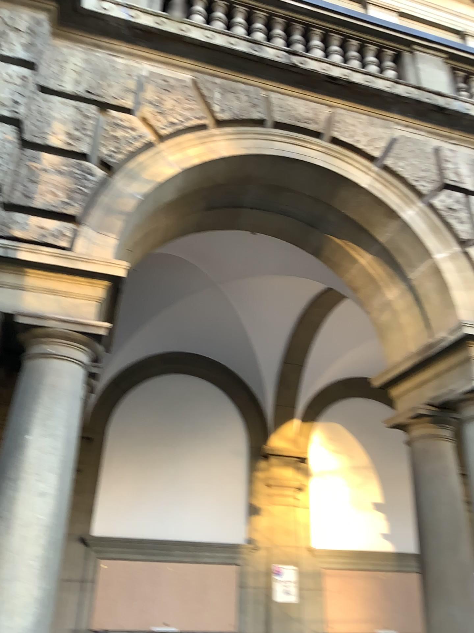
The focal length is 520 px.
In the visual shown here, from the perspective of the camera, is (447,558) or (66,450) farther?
(447,558)

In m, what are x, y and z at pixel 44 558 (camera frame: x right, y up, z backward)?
(-0.92, -1.19, -2.52)

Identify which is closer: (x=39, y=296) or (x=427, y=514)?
(x=39, y=296)

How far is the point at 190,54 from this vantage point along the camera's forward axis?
425 centimetres

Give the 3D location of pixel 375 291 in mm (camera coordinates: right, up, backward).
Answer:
(1287, 167, -4840)

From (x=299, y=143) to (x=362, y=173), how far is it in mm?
581

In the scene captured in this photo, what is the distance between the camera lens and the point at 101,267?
10.4 ft

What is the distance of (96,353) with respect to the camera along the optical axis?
3156 mm

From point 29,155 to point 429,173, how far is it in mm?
3103

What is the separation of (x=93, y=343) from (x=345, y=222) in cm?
256

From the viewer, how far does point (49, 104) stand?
11.8 feet

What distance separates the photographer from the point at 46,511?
8.52 ft

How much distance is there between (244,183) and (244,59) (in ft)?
3.38

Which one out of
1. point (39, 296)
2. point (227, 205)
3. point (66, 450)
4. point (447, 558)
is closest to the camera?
point (66, 450)

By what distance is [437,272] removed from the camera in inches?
162

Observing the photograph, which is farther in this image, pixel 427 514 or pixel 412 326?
pixel 412 326

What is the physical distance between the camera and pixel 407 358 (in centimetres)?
441

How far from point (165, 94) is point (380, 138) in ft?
5.90

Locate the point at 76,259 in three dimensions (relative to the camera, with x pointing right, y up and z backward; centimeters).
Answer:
(-96, 30, -314)

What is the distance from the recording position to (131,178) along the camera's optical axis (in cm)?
364

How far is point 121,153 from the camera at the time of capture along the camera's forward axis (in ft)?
12.1

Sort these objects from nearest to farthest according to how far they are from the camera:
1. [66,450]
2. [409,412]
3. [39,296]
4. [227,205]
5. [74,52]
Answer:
1. [66,450]
2. [39,296]
3. [74,52]
4. [409,412]
5. [227,205]

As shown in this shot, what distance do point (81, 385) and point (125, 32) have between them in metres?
2.83
